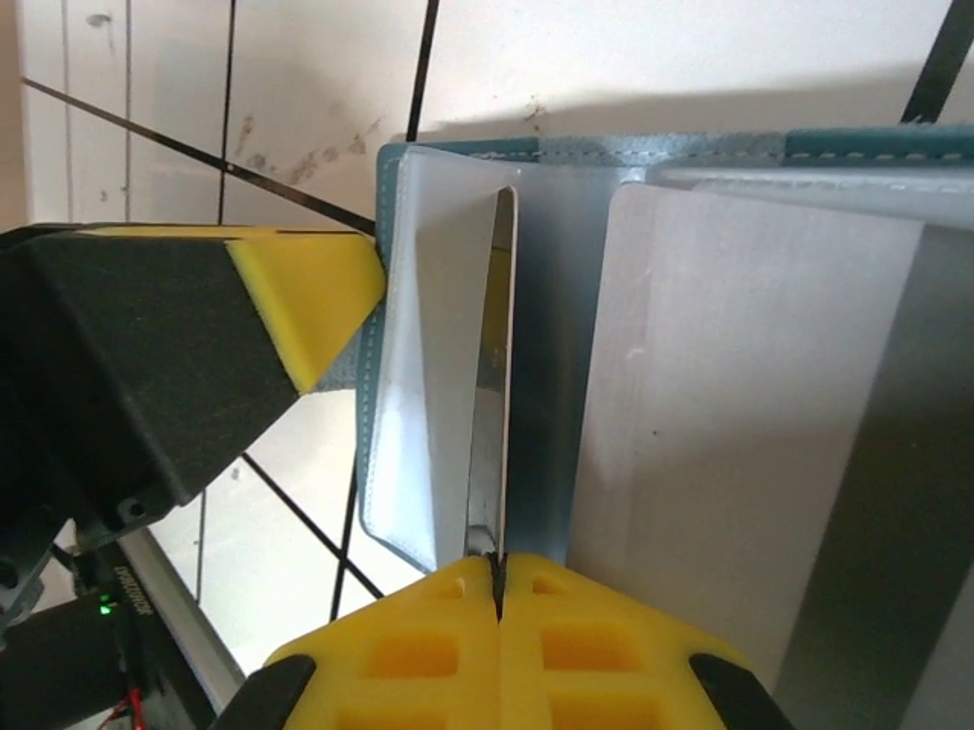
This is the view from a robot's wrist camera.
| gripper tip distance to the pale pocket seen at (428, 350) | 5 centimeters |
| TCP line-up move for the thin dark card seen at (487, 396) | left: 0 centimeters / up: 2 centimeters |
